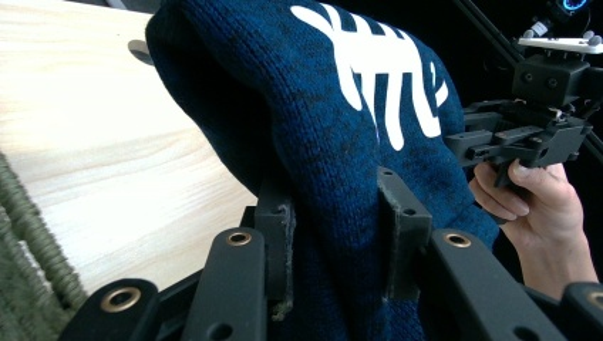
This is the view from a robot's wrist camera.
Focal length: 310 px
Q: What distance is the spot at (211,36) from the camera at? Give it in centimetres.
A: 7.5
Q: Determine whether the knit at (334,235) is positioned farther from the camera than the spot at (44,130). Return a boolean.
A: false
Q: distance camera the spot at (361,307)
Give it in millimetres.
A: 84
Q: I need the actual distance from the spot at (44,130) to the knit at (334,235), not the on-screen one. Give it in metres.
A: 0.312
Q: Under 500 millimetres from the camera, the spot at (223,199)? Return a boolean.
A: true
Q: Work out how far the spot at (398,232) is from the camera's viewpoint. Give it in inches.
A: 3.0
